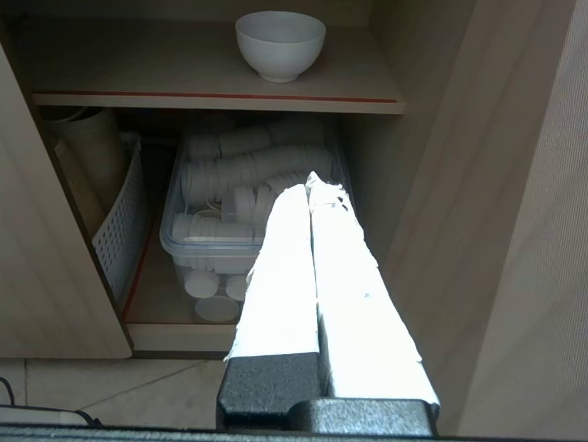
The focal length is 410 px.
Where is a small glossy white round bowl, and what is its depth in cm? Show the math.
Location: (263, 43)
Opposite edges: (238, 46), (322, 46)
Size in pixels = 322 − 238 = 84 px
Real size ≈ 10.3 cm
Depth = focal length × real size / size in pixels = 410 × 10.3 / 84 = 50.3 cm
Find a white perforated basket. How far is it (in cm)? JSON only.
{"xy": [118, 239], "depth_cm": 71.9}
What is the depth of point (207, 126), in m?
0.814
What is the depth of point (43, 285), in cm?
56.1
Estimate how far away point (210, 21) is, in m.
0.686
